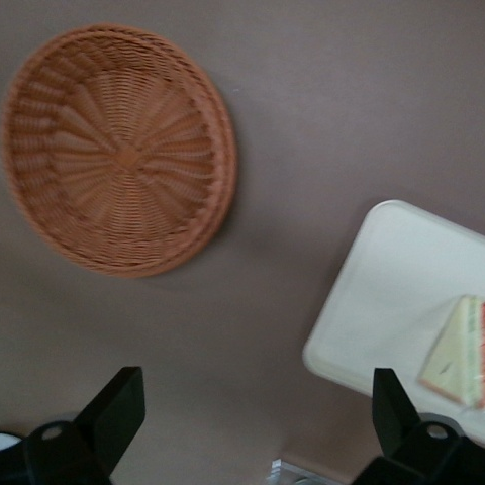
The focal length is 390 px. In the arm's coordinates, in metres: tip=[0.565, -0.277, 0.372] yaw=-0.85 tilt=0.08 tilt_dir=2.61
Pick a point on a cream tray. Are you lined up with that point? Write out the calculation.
Cream tray: at (399, 292)
Spot straight below the gripper: (299, 234)
Error right in the picture ≈ 0.135 m
Error up in the picture ≈ -0.080 m
Picture right, in the arm's axes = (cos(yaw), sin(yaw)) = (cos(-0.85), sin(-0.85)) = (0.660, -0.751)
Picture up, in the arm's axes = (-sin(yaw), cos(yaw)) = (0.751, 0.660)
Move = error right × picture right + error up × picture up = 0.135 × (0.660, -0.751) + (-0.080) × (0.751, 0.660) = (0.029, -0.154) m
Target = tip + move = (0.565, -0.277) + (0.029, -0.154) = (0.594, -0.431) m
Length of the move = √(0.029² + (-0.154)²) = 0.157 m
Lined up (within 0.02 m)? 0.157 ≥ 0.02, so no
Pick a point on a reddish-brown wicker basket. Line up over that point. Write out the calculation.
Reddish-brown wicker basket: at (116, 152)
Spot straight below the gripper: (299, 234)
Error right in the picture ≈ -0.234 m
Error up in the picture ≈ 0.112 m
Picture right, in the arm's axes = (cos(yaw), sin(yaw)) = (cos(-0.85), sin(-0.85)) = (0.660, -0.751)
Picture up, in the arm's axes = (-sin(yaw), cos(yaw)) = (0.751, 0.660)
Move = error right × picture right + error up × picture up = -0.234 × (0.660, -0.751) + 0.112 × (0.751, 0.660) = (-0.070, 0.250) m
Target = tip + move = (0.565, -0.277) + (-0.070, 0.250) = (0.495, -0.027) m
Length of the move = √((-0.070)² + 0.250²) = 0.260 m
Lined up before the move (within 0.02 m)? 0.260 ≥ 0.02, so no
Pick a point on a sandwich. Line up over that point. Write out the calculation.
Sandwich: at (463, 352)
Spot straight below the gripper: (299, 234)
Error right in the picture ≈ 0.215 m
Error up in the picture ≈ -0.155 m
Picture right, in the arm's axes = (cos(yaw), sin(yaw)) = (cos(-0.85), sin(-0.85)) = (0.660, -0.751)
Picture up, in the arm's axes = (-sin(yaw), cos(yaw)) = (0.751, 0.660)
Move = error right × picture right + error up × picture up = 0.215 × (0.660, -0.751) + (-0.155) × (0.751, 0.660) = (0.025, -0.264) m
Target = tip + move = (0.565, -0.277) + (0.025, -0.264) = (0.590, -0.541) m
Length of the move = √(0.025² + (-0.264)²) = 0.265 m
Lined up before the move (within 0.02 m)? 0.265 ≥ 0.02, so no
